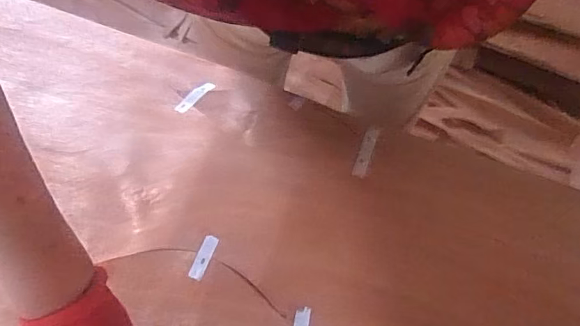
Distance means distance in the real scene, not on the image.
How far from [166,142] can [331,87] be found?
95.0 centimetres

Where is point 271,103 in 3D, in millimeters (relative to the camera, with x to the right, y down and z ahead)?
(-21, -67, 539)

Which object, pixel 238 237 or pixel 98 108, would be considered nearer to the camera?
pixel 238 237

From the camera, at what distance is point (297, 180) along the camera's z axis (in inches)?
19.59

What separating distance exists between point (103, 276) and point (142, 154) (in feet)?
0.55

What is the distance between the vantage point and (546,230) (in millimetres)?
513

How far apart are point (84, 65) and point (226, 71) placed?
0.17 m

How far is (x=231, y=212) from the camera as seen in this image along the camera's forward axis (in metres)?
0.48

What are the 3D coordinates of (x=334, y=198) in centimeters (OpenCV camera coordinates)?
(4.6, 3.6, 49.2)

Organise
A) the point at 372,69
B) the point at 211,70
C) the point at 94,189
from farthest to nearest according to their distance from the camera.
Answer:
1. the point at 372,69
2. the point at 211,70
3. the point at 94,189

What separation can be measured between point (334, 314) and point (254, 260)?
0.09m

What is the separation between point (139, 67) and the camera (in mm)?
562

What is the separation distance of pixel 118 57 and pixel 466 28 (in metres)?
0.41

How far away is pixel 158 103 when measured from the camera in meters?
0.54

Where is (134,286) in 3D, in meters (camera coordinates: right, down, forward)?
(-0.145, 0.115, 0.444)

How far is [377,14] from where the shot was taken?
318 millimetres

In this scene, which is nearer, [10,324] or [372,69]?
[10,324]

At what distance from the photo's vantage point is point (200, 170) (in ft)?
1.63

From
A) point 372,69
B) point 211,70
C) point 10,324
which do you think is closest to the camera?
point 10,324

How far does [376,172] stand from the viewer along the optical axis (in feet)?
1.69

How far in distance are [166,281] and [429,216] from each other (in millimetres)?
275

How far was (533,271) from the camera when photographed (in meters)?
0.48
